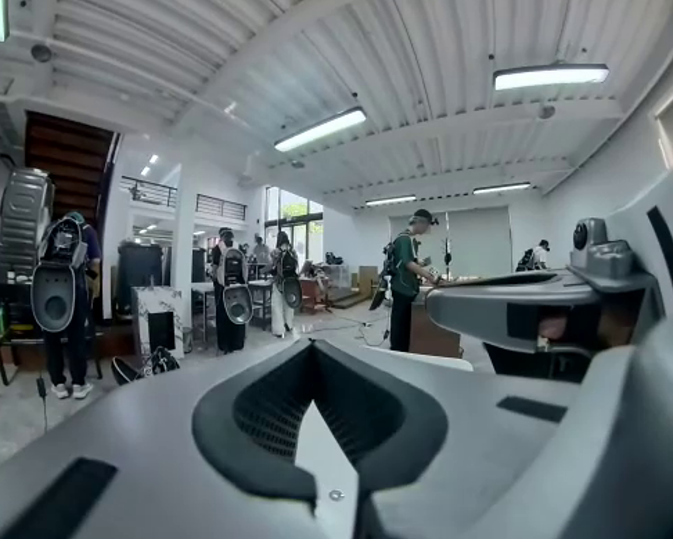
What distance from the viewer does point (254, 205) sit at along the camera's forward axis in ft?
20.06

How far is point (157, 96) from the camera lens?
1.32 metres

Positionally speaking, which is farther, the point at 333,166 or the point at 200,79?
the point at 333,166

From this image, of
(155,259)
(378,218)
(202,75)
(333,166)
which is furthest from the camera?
(378,218)

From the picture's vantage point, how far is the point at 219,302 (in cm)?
226.9

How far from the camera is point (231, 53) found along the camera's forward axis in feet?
3.60

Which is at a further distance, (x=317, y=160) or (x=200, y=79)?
(x=317, y=160)

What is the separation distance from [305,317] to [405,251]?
2817 millimetres

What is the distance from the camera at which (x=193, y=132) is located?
7.026 ft

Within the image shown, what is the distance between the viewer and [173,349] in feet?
6.10

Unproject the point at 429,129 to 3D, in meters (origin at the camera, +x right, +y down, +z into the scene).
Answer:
(1.322, -1.838, 2.366)

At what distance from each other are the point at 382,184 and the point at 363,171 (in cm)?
99.6

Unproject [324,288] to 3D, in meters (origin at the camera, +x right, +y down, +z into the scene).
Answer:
(-0.264, 0.445, 4.784)

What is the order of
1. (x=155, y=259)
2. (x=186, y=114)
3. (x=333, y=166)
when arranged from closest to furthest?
(x=186, y=114) < (x=155, y=259) < (x=333, y=166)

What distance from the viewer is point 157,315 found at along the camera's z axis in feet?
5.55

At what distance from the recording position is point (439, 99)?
6.036ft

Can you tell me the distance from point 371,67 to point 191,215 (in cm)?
275.0

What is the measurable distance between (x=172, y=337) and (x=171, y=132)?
2.54 meters

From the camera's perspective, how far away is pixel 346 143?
284.5 centimetres

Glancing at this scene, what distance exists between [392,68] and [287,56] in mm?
1008

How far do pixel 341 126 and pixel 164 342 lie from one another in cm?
302.8

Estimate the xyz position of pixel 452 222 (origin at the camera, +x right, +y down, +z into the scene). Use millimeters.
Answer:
(3219, -1217, 5399)

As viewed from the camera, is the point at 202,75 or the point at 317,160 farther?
the point at 317,160
